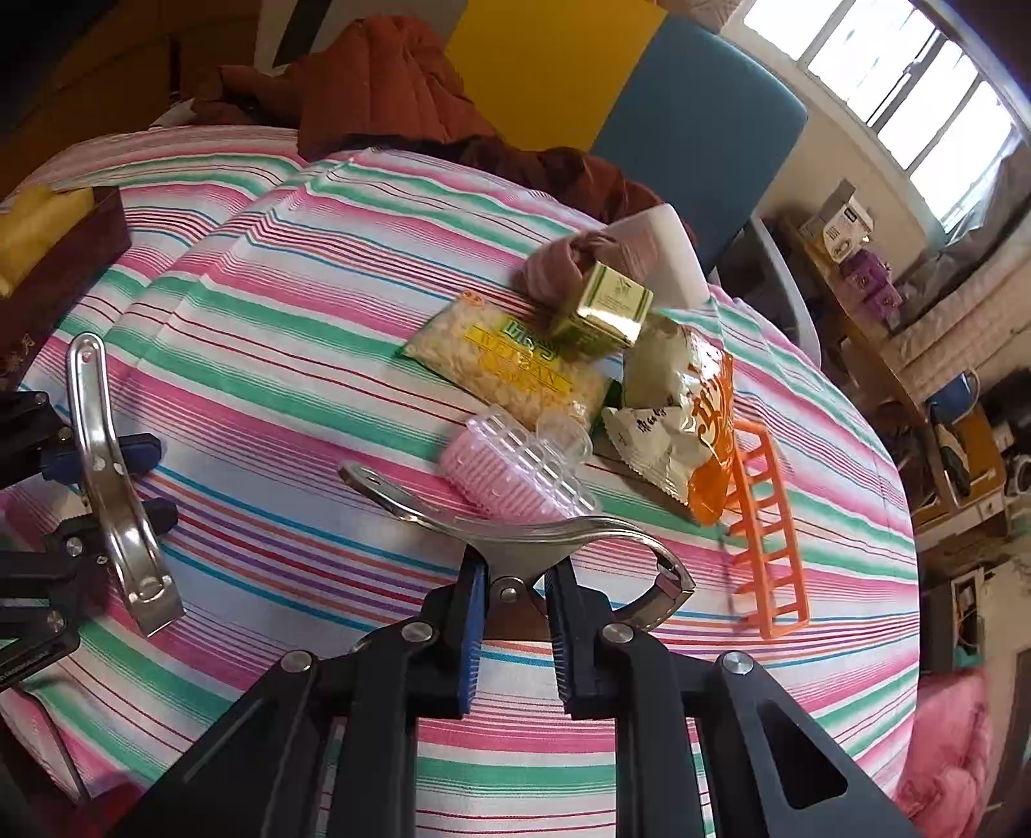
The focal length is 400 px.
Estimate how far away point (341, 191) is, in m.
0.23
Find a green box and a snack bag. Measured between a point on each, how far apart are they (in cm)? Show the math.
Green box: pixel (606, 310), depth ≈ 16.8 cm
Snack bag: pixel (510, 368), depth ≈ 19.3 cm
Offset in the image plane ≈ 4.9 cm
Depth offset = 19.3 - 16.8 = 2.5 cm
Distance = √(offset in the image plane² + depth offset²) = √(4.9² + 2.5²) = 5.5 cm
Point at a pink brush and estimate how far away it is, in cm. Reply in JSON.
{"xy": [510, 477], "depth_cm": 15.8}
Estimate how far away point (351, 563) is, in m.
0.14
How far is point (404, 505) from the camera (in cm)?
11.7
